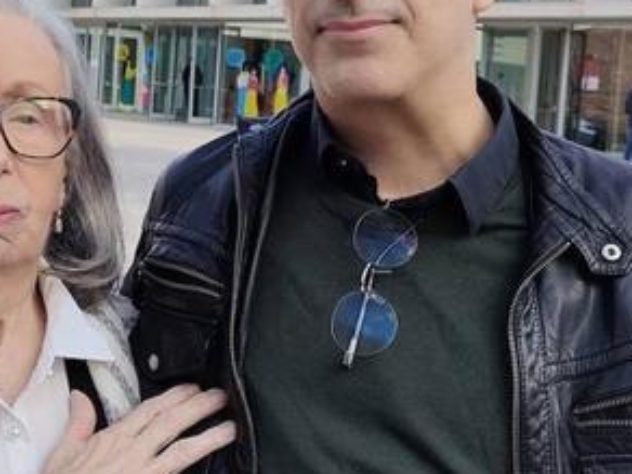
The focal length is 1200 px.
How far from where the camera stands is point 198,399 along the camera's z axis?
163 centimetres

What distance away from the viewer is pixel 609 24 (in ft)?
75.1

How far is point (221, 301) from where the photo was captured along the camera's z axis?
165 centimetres

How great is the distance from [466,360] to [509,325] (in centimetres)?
8

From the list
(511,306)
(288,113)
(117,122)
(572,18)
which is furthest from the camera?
(117,122)

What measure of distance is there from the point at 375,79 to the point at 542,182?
27 centimetres

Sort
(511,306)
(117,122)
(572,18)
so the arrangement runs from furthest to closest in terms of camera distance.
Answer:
(117,122)
(572,18)
(511,306)

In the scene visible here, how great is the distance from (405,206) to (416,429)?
0.31m

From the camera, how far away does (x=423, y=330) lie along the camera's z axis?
5.31ft

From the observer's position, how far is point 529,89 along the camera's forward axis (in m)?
23.9

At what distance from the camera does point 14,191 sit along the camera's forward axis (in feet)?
5.21

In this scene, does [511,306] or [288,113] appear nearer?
[511,306]

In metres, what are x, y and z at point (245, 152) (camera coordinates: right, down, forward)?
(-0.10, -0.12, 1.77)

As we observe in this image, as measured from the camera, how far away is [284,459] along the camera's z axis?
1602 millimetres

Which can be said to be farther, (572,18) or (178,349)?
(572,18)

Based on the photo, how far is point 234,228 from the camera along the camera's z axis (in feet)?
5.57

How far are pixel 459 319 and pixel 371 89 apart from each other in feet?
1.08

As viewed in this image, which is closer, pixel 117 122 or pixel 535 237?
pixel 535 237

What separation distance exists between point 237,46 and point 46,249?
91.2 ft

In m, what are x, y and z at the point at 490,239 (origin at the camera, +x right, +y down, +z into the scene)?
(0.23, 0.00, 1.69)

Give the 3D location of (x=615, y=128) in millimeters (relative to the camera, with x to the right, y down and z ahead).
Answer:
(5455, -2017, 22932)

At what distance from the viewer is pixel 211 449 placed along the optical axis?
1.59m

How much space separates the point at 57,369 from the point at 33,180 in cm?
27
